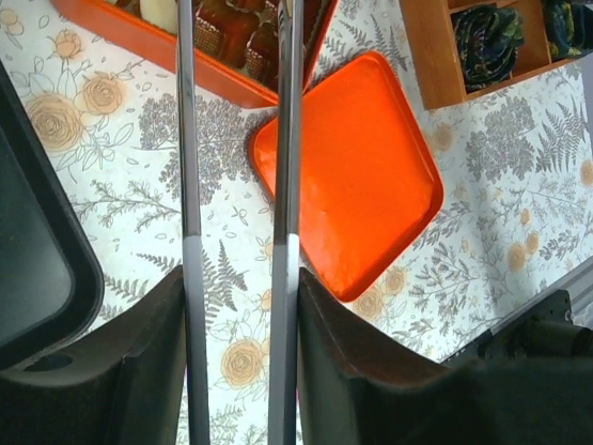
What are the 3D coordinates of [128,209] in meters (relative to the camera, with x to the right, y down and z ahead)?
(-0.123, -0.010, 0.324)

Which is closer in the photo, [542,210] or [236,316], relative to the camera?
[236,316]

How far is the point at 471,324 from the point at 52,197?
0.483 metres

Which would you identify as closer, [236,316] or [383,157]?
[236,316]

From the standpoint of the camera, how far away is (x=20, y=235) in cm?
28.2

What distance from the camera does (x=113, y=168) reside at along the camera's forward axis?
1.041 feet

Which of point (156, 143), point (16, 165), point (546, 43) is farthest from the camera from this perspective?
point (546, 43)

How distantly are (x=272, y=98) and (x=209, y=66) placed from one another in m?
0.054

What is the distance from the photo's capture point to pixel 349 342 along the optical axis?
3.45 inches

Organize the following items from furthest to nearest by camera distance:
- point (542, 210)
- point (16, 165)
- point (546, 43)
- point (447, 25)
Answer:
point (542, 210)
point (546, 43)
point (447, 25)
point (16, 165)

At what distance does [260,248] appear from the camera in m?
0.392

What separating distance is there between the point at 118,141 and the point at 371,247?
261 mm

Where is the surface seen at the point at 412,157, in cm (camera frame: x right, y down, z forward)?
(12.0, -6.8, 49.5)

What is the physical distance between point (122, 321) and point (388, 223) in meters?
0.403

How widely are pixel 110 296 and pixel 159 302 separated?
238 millimetres

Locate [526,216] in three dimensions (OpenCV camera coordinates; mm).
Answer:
(298, -8, 633)

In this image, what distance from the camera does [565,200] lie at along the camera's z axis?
690 millimetres

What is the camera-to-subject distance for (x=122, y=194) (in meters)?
0.321

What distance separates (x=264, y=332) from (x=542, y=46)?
1.522ft

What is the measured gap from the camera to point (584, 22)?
58.7 centimetres

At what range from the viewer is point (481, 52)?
465mm

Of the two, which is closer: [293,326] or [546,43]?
[293,326]

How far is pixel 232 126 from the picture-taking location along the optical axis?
0.373m
